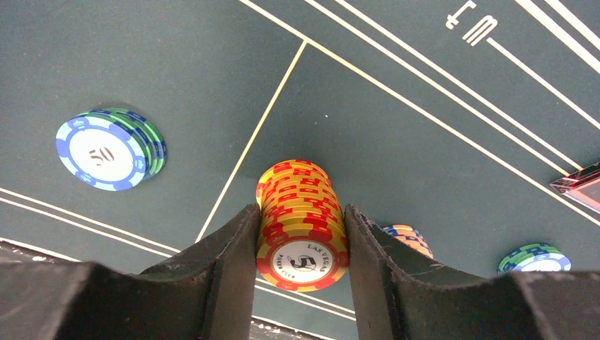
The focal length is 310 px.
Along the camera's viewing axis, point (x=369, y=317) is 82 millimetres out.
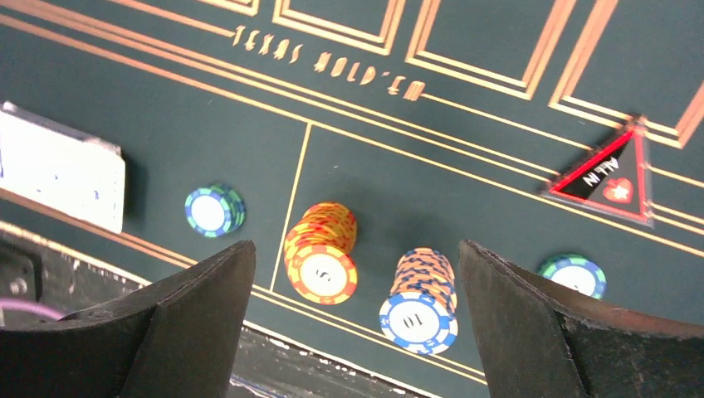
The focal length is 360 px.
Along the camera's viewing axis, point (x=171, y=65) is 260 millimetres out.
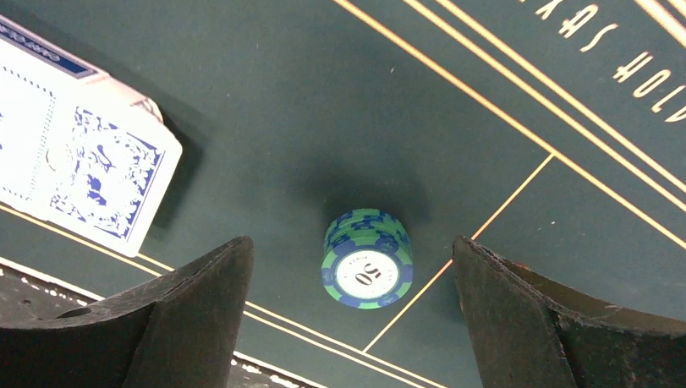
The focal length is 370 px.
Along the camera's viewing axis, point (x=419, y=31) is 134 millimetres out.
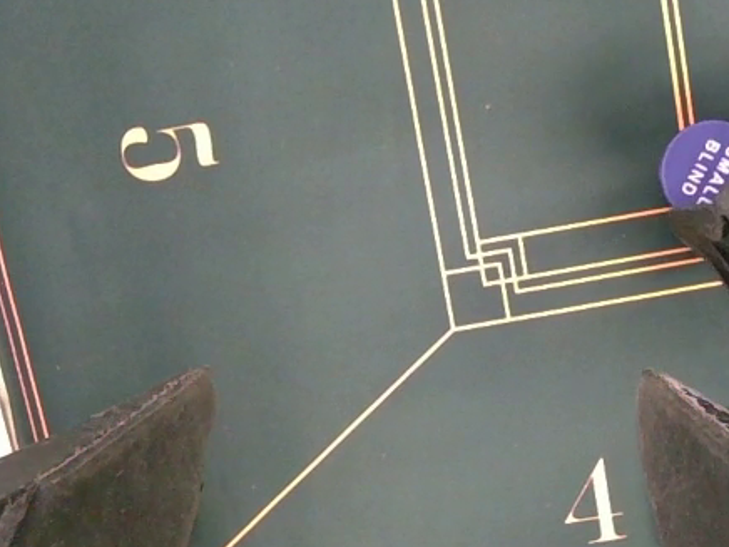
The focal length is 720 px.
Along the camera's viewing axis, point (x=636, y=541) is 352 millimetres out.
